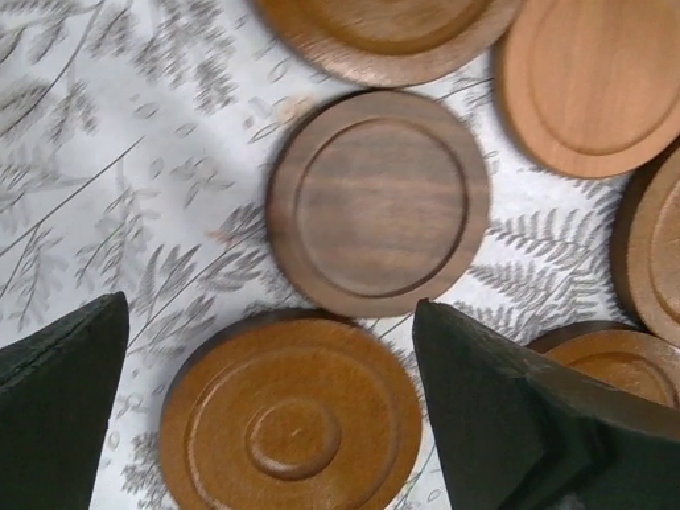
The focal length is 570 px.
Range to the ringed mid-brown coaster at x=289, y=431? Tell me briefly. It's 236 millimetres away.
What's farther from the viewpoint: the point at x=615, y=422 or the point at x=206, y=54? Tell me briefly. The point at x=206, y=54 lies farther out.
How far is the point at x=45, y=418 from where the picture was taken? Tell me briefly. I'd estimate 92 millimetres.
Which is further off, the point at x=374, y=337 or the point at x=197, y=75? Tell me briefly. The more distant is the point at x=374, y=337.
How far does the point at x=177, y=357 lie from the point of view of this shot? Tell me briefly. The depth is 222 millimetres.
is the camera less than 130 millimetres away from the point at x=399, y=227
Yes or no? no
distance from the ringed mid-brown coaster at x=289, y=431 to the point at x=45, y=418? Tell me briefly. Roughly 154 millimetres in a straight line.
